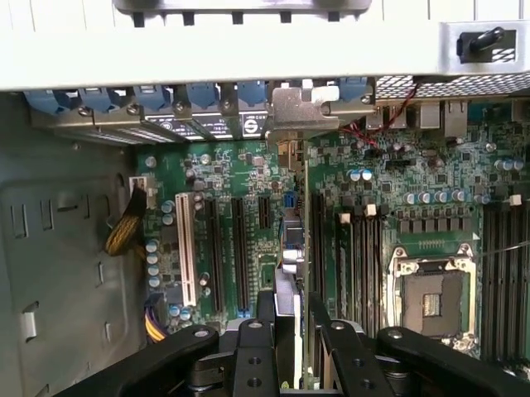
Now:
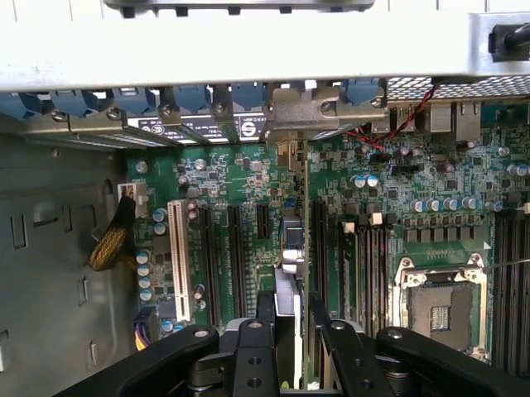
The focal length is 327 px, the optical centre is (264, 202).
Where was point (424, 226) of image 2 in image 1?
[416, 217]
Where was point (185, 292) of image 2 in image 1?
[191, 278]
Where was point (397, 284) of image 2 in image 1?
[390, 273]
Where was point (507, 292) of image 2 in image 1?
[495, 280]
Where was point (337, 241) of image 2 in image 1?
[334, 232]
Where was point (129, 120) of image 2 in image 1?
[146, 115]
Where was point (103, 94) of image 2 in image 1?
[124, 92]
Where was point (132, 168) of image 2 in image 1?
[141, 163]
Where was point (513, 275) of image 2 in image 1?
[500, 264]
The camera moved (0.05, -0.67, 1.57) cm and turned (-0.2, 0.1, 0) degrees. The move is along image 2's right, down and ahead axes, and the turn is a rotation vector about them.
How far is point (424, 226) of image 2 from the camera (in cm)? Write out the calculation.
Same point in image 1: (416, 217)
Lens distortion: small
Without the rotation = (416, 217) rotated by (0.2, -0.1, 0) degrees = (415, 216)
Disparity in y = 216 - 226 = -10 px
Pixels from centre = 216 - 202 = 14 px
Depth = (focal length × move down - pixels from centre × move ahead) / disparity = (327 × (-0.67) - 14 × 1.57) / (-10) = (-219.09 - 21.98) / (-10) = -241.07 / (-10) = 24.1 cm
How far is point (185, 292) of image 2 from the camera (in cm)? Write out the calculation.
Same point in image 1: (191, 278)
Lens distortion: small
Without the rotation = (191, 278) rotated by (0.2, -0.1, 0) degrees = (190, 277)
Disparity in y = 277 - 292 = -15 px
Pixels from centre = 277 - 202 = 75 px
Depth = (focal length × move down - pixels from centre × move ahead) / disparity = (327 × (-0.67) - 75 × 1.57) / (-15) = (-219.09 - 117.75) / (-15) = -336.84 / (-15) = 22.5 cm
